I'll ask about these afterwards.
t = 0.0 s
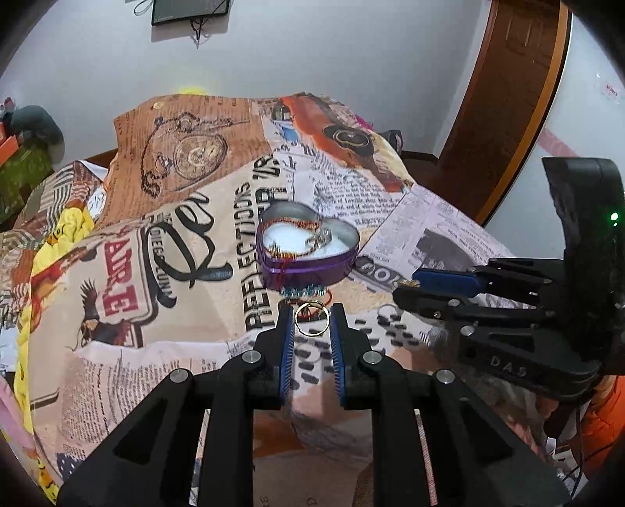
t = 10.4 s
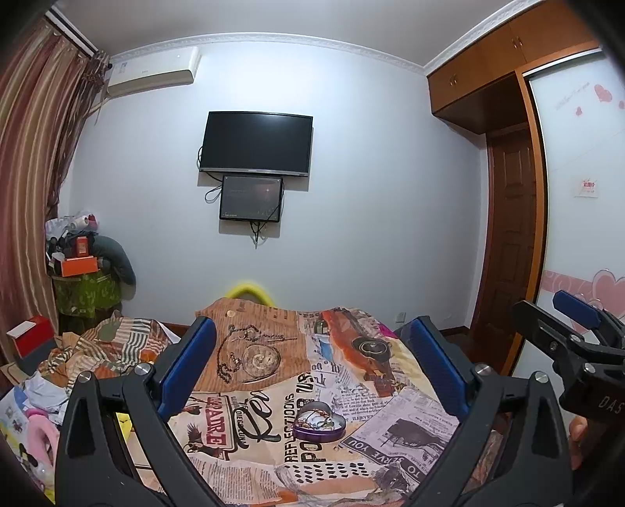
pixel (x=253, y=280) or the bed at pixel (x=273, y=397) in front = the bed at pixel (x=273, y=397)
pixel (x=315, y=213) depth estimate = 161 cm
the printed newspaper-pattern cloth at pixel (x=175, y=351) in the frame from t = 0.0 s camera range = 15 cm
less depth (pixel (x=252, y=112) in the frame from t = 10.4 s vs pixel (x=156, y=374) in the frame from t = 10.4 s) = pixel (x=156, y=374) in the frame from t = 10.4 s
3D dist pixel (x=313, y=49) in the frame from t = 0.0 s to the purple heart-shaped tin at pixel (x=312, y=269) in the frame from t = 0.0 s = 143 cm
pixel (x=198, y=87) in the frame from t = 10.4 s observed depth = 133 cm
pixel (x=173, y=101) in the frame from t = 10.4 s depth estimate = 131 cm
